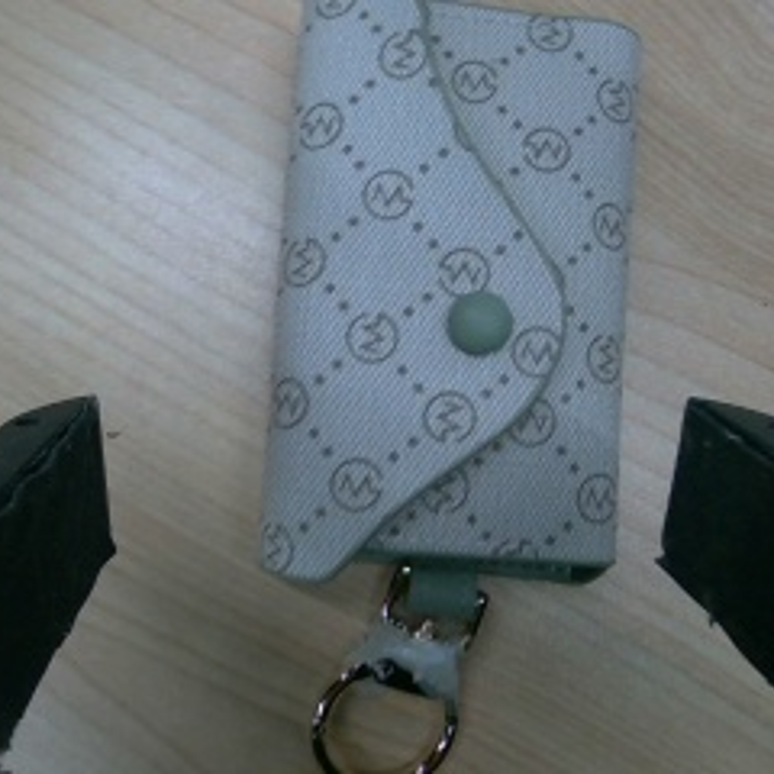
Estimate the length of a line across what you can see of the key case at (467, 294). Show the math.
Real size ~ 6.1 cm
Endpoints: (278, 286), (623, 302)
Size in the image = sqrt((623 - 278)**2 + (302 - 286)**2) = 345 px
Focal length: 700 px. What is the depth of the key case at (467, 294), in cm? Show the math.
Distance = focal length * real size / size in the image = 700 * 6.1 / 345 = 12.4 cm
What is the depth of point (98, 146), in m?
0.142
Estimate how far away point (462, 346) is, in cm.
11.4
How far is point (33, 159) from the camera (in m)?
0.141
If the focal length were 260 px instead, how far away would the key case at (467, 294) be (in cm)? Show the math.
Distance = focal length * real size / size in the image = 260 * 6.1 / 345 = 4.6 cm
